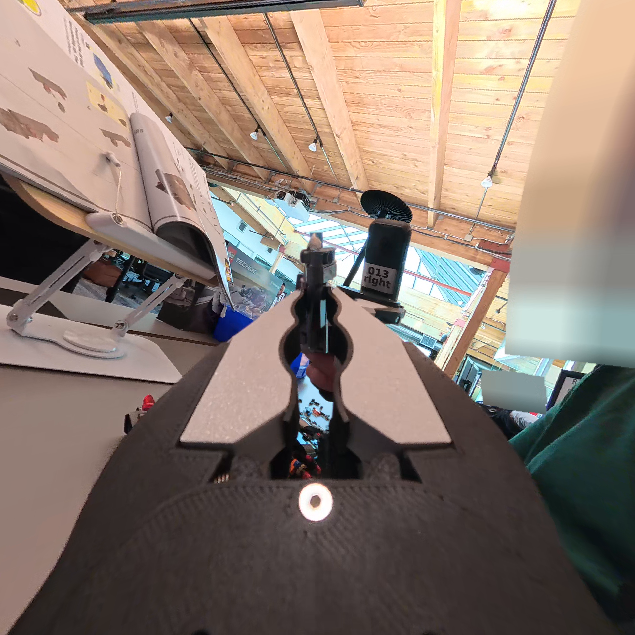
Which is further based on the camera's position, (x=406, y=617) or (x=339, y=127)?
(x=339, y=127)

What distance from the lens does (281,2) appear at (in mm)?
2046

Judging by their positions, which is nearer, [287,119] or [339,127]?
[339,127]

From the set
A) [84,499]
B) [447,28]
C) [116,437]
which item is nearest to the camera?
[84,499]

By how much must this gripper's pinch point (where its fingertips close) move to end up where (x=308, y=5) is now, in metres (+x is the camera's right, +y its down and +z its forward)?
(-0.068, -2.308, 1.834)

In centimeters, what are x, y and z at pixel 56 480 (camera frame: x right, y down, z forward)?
(-17.8, 11.1, 18.2)

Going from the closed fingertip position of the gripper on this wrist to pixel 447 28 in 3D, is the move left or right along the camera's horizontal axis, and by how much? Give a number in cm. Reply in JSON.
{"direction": "right", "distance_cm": 93.8}

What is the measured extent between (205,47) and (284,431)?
5.107 metres

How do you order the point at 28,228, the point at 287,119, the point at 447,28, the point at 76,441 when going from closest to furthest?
the point at 76,441 < the point at 28,228 < the point at 447,28 < the point at 287,119

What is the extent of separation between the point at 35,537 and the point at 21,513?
1.9 centimetres

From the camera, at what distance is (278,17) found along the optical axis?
8.618 feet

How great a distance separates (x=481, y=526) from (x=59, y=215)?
13.52 inches

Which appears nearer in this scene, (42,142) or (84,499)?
(84,499)

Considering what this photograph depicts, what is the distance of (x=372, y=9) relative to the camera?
7.277ft

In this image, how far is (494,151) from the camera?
2.880 meters

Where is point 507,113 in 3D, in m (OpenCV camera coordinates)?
(1.763, -1.892, 2.473)

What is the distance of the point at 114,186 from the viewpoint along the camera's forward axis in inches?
11.68

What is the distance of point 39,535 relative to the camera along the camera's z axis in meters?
0.149

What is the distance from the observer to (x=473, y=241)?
417.9 centimetres

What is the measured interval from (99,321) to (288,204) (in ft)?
15.791

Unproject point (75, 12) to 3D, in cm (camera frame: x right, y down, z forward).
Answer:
(-313.7, -395.2, 345.5)

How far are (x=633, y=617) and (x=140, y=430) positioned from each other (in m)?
0.310

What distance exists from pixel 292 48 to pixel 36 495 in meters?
4.075

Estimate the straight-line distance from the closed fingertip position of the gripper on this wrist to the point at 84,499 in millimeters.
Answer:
210

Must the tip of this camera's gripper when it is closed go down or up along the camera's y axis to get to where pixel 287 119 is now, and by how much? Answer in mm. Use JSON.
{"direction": "up", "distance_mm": 2965}

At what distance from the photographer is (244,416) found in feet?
0.226

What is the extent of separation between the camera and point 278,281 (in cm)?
101.0
